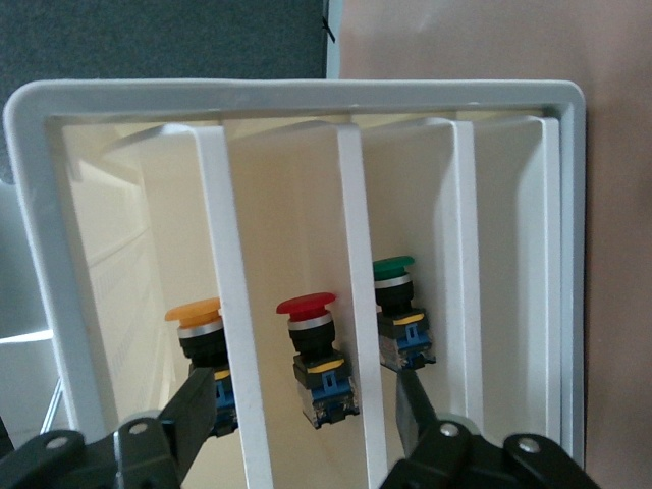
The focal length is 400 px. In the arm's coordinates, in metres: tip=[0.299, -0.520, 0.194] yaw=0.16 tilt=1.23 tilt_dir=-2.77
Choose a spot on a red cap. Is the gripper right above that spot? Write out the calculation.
Red cap: at (304, 308)
Going straight down, the gripper lands at: (631, 315)
Gap right in the picture ≈ -0.081 m
Gap up in the picture ≈ 0.003 m
Picture right, in the arm's axes = (cos(yaw), sin(yaw)) = (cos(0.16), sin(0.16)) = (0.987, 0.159)
Picture up, in the arm's axes = (-sin(yaw), cos(yaw)) = (-0.159, 0.987)
Move = gap right · picture right + gap up · picture up = -0.081 · (0.987, 0.159) + 0.003 · (-0.159, 0.987) = (-0.080, -0.010) m
Goal = tip + move = (0.299, -0.520) + (-0.080, -0.010) = (0.219, -0.530) m
Distance to move = √((-0.080)² + (-0.010)²) = 0.081 m
Lined up (within 0.02 m)? 0.081 ≥ 0.02, so no
